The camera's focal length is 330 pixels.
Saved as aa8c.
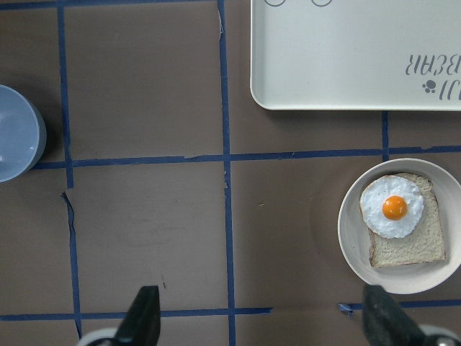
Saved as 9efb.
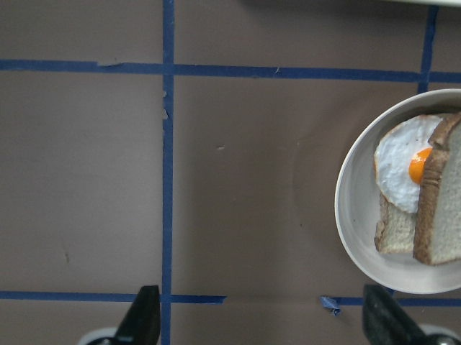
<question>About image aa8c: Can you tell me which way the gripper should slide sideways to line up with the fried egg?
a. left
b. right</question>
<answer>b</answer>
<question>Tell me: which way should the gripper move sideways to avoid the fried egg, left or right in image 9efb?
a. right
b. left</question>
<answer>b</answer>
